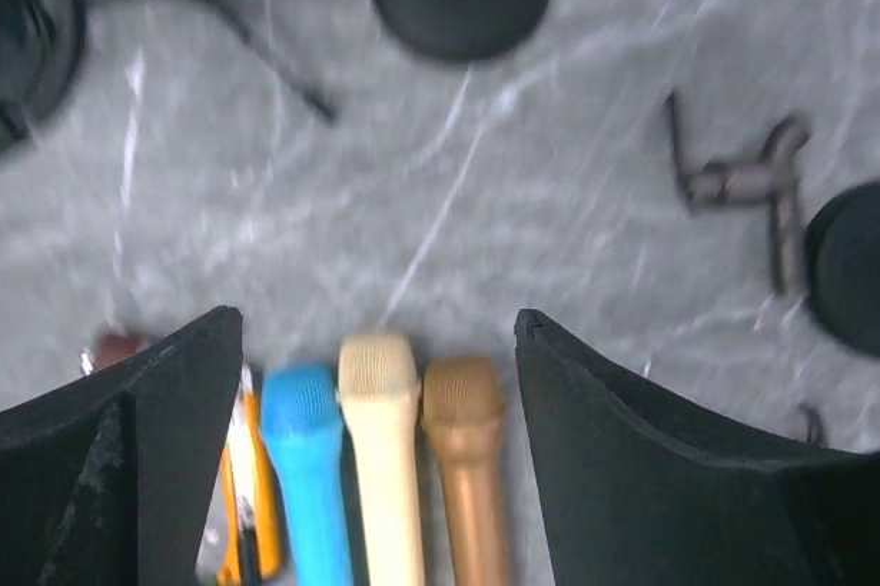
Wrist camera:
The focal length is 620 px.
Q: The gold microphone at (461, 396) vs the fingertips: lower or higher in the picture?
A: lower
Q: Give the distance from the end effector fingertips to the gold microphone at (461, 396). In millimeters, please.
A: ~207 mm
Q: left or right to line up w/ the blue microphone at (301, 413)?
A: left
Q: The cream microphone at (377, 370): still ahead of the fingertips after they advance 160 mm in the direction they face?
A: no
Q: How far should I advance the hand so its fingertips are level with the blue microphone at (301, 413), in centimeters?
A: ~6.6 cm
